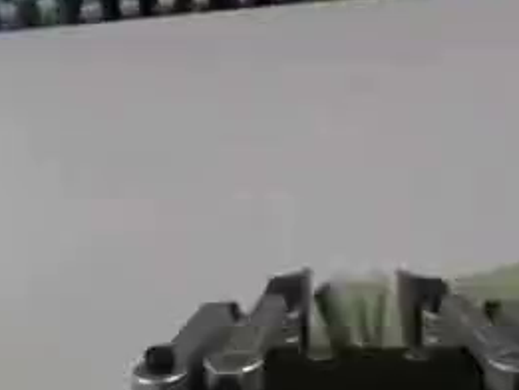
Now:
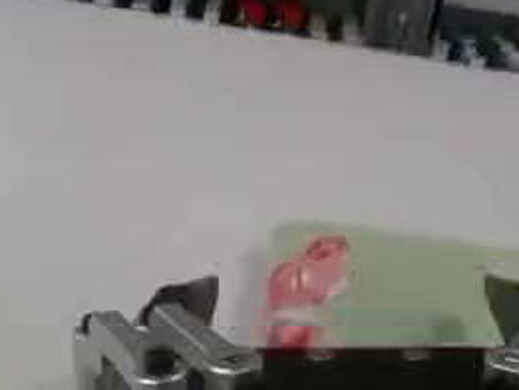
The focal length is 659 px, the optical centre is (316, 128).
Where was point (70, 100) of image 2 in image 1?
[109, 125]
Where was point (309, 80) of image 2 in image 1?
[330, 41]
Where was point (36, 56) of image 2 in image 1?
[61, 89]
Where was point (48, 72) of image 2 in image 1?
[78, 102]
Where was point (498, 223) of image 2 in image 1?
out of view
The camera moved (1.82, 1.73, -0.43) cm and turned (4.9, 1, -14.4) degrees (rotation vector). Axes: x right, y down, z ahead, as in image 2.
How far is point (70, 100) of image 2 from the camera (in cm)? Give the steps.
Match in image 1: (109, 125)
Lens distortion: small
With the camera's turn undone = (109, 125) rotated by (-4.9, -1, 14.4) degrees = (97, 128)
Shift in y = 128 − 100 = 28 px
Pixels from centre = 128 − 128 = 0 px
Depth = (focal length × move down − pixels from centre × move ahead) / shift = (659 × 1.73 − 0 × (-0.43)) / 28 = (1140.07 − 0) / 28 = 1140.07 / 28 = 40.7 cm
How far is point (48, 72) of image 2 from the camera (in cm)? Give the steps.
Match in image 1: (78, 102)
Lens distortion: small
With the camera's turn undone = (78, 102) rotated by (-4.9, -1, 14.4) degrees = (73, 98)
Shift in y = 98 − 72 = 26 px
Pixels from centre = 98 − 128 = -30 px
Depth = (focal length × move down − pixels from centre × move ahead) / shift = (659 × 1.73 − (-30) × (-0.43)) / 26 = (1140.07 − 12.9) / 26 = 1127.17 / 26 = 43.4 cm
